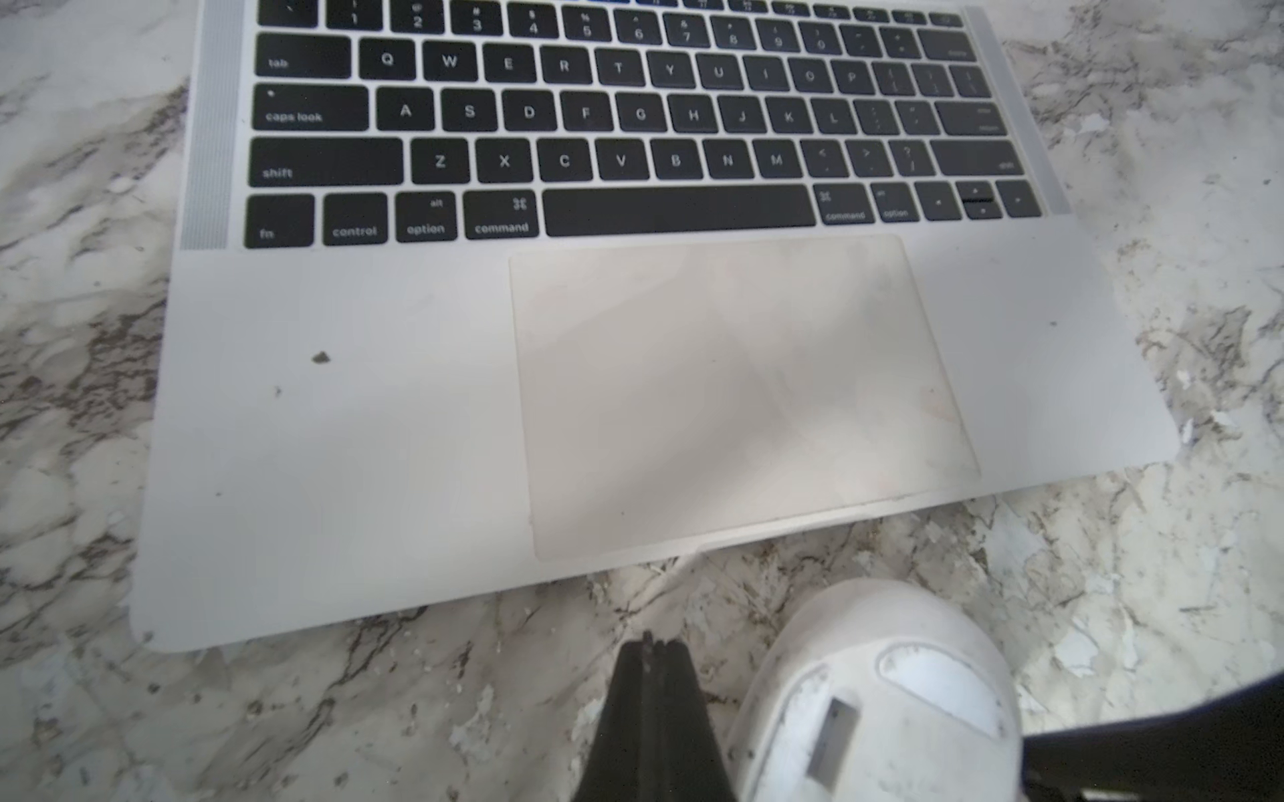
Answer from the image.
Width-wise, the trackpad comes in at 8.6 cm.
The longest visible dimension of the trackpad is 13.9 cm.
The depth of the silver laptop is 14.2 cm.
